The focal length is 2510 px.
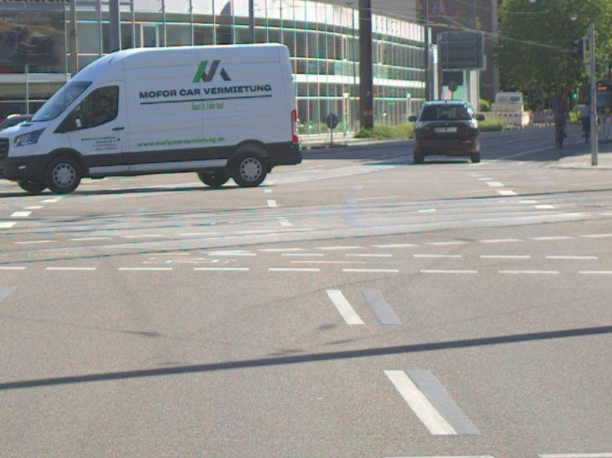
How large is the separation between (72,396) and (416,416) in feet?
6.73

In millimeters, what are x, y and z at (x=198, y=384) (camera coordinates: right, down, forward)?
(-623, 897, 14585)

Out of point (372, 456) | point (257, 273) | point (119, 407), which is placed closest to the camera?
point (372, 456)

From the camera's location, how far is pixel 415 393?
14255 mm

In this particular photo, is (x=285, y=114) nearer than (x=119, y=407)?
No

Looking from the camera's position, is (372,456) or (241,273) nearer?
(372,456)

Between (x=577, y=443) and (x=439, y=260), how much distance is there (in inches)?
479

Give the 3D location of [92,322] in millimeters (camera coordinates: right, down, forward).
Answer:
(-1568, 686, 18460)

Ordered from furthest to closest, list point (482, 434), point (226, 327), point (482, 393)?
point (226, 327) → point (482, 393) → point (482, 434)

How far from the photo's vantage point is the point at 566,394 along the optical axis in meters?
14.3

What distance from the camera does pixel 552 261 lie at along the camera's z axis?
80.8ft

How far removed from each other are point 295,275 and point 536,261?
3.13 meters

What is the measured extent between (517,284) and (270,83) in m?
26.4

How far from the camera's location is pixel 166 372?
50.1ft

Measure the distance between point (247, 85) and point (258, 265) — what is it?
79.7ft

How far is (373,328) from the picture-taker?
18.1 metres

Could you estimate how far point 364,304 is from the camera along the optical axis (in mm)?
19794

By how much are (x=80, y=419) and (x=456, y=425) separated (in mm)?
1916

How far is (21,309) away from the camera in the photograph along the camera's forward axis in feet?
63.7

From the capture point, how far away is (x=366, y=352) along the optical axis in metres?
16.5

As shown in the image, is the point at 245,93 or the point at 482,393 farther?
the point at 245,93

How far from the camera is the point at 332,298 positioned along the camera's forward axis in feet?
67.0

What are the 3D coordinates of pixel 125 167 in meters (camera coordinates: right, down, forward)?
(-3.37, -1.14, 46.84)
